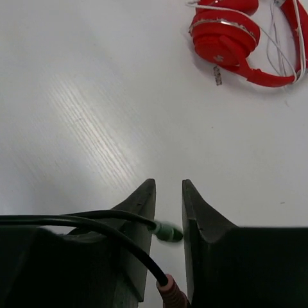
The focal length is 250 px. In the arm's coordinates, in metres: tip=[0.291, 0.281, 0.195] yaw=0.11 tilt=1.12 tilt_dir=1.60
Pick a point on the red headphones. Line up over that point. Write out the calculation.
Red headphones: at (248, 39)
Going straight down, the gripper lands at: (150, 200)
Error right in the picture ≈ 0.113 m
Error up in the picture ≈ 0.198 m
Picture right, in the arm's axes = (cos(yaw), sin(yaw)) = (cos(0.11), sin(0.11)) = (0.994, 0.110)
Picture up, in the arm's axes = (-sin(yaw), cos(yaw)) = (-0.110, 0.994)
Move = error right × picture right + error up × picture up = 0.113 × (0.994, 0.110) + 0.198 × (-0.110, 0.994) = (0.091, 0.209) m
Target = tip + move = (0.291, 0.281) + (0.091, 0.209) = (0.382, 0.490) m
Length of the move = √(0.091² + 0.209²) = 0.228 m
Lined up before the move (within 0.02 m)? 0.228 ≥ 0.02, so no
